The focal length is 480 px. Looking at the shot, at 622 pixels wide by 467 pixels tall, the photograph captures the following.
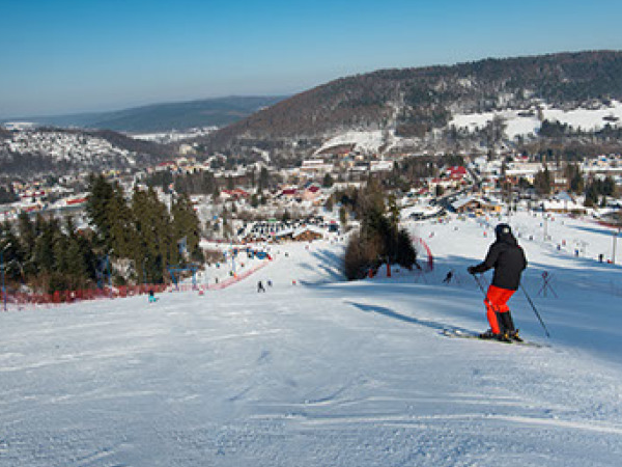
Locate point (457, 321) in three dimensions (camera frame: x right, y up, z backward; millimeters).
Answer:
(2584, -1536, -8209)

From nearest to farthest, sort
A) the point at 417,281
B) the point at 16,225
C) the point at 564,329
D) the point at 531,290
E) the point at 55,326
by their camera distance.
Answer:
the point at 564,329 → the point at 55,326 → the point at 531,290 → the point at 417,281 → the point at 16,225

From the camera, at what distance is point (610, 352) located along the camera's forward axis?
5.87 meters

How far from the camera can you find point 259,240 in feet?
212

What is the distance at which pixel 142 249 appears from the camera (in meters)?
33.1

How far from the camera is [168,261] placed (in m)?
36.0

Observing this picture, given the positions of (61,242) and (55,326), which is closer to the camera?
(55,326)

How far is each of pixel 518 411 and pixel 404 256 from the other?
24.4m

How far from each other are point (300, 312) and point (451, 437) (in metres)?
6.96

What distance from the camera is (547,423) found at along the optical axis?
11.6ft

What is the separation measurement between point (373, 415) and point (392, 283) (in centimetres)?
1341

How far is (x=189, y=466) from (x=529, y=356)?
4005mm

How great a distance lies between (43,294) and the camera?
2649 cm

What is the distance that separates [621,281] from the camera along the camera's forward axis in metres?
21.4

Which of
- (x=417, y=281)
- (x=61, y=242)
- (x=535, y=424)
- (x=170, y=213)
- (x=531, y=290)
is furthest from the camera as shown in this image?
(x=170, y=213)

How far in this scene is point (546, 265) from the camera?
1049 inches

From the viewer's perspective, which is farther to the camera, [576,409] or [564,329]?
[564,329]

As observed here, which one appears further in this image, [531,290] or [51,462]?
[531,290]

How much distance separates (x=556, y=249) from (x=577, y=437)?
3565cm

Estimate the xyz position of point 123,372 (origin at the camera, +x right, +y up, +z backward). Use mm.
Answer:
(-2219, -1658, -6080)

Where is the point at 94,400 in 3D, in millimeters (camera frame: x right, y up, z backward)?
(-2083, -1618, -4976)

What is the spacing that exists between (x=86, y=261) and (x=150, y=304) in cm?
2286

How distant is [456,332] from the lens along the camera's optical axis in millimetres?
7075
